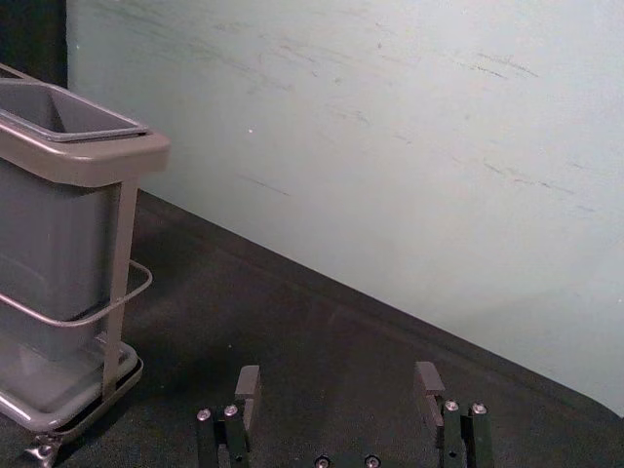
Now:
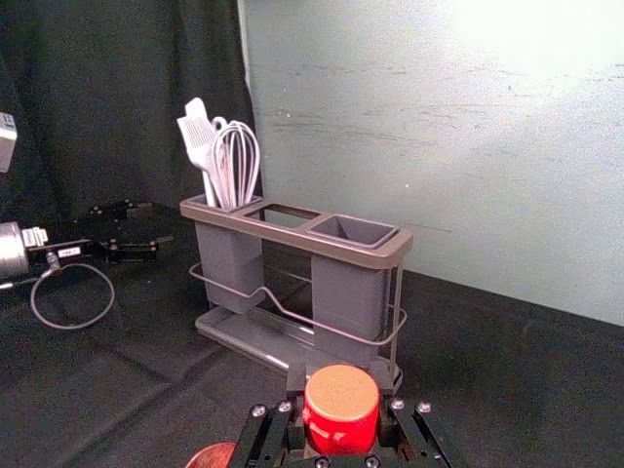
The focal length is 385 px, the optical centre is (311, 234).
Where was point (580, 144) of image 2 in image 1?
[430, 129]
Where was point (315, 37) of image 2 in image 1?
out of view
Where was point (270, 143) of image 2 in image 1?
[87, 30]
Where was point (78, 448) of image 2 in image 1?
out of view
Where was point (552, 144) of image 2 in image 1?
[406, 122]
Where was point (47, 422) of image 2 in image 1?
out of view
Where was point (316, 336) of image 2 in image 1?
out of view
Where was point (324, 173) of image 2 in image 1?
[154, 90]
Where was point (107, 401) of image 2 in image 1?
out of view
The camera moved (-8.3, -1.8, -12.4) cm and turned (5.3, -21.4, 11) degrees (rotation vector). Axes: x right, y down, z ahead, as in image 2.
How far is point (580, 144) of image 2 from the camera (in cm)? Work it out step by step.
In image 1: (430, 129)
Lens distortion: small
Corrected for the turn = (430, 129) rotated by (-5.3, 21.4, -11) degrees = (585, 110)
Parallax in y = 110 - 144 = -34 px
Pixels from centre = 110 - 234 = -124 px
Depth = (focal length · move down - pixels from centre · move ahead) / parallax = (385 · (-1.8) - (-124) · (-12.4)) / (-34) = (-693 - 1537.6) / (-34) = -2230.6 / (-34) = 65.6 cm
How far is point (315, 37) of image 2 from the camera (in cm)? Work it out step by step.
In image 1: out of view, so can't triangulate
Estimated depth ≈ 84.2 cm
